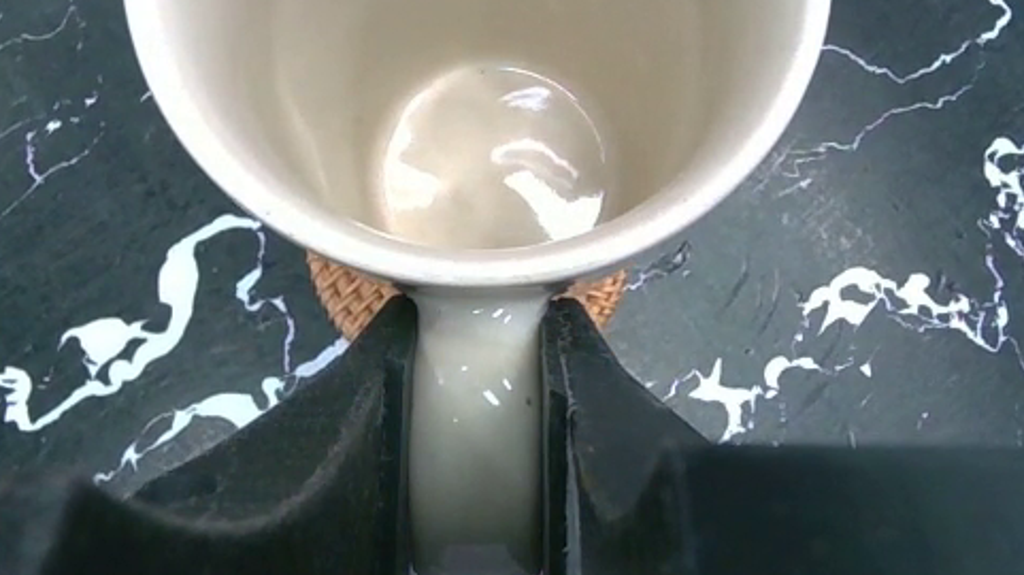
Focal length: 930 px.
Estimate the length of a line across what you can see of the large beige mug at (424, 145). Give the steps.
Actual size ≈ 7.1 cm
Opposite edges: (184, 145), (771, 145)
Size in pixels = 771 - 184 = 587 px
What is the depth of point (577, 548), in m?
0.076
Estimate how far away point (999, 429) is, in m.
0.282
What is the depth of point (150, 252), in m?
0.277
